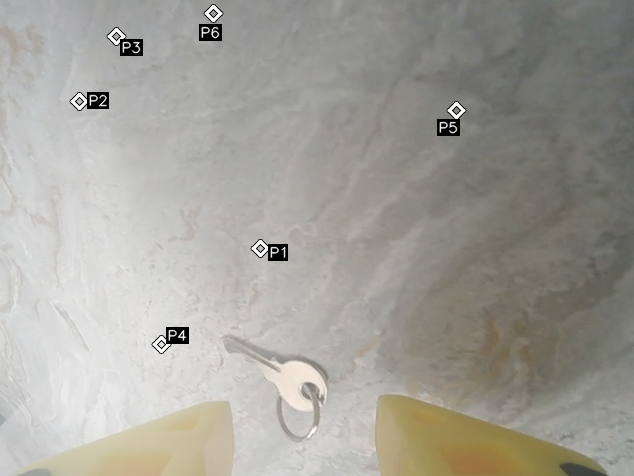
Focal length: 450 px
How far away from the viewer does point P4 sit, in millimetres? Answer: About 136 millimetres
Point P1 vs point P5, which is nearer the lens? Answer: Point P5
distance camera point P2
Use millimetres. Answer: About 87 millimetres
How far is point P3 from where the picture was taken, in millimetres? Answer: About 75 millimetres
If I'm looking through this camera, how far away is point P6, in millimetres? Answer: About 66 millimetres
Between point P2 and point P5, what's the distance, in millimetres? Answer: About 72 millimetres
